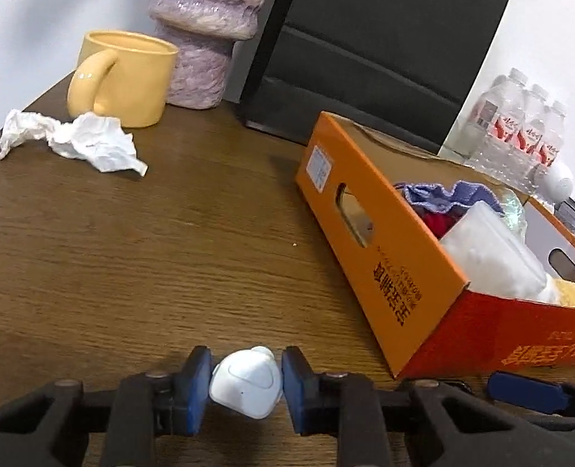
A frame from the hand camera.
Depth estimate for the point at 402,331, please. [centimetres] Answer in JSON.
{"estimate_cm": 21.6}
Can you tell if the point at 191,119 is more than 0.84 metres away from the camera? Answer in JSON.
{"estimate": false}
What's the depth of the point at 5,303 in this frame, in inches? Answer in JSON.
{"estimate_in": 6.3}
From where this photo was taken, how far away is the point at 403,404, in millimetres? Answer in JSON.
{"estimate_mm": 97}
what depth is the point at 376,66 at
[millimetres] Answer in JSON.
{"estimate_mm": 463}
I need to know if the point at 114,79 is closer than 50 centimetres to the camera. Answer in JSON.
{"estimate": true}
